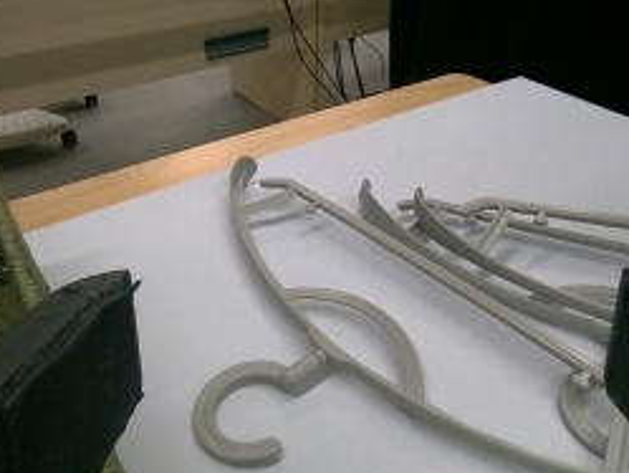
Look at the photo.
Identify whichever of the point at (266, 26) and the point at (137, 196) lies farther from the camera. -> The point at (266, 26).
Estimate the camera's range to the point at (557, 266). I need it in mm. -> ~401 millimeters.
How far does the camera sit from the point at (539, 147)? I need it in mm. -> ~553 millimeters.
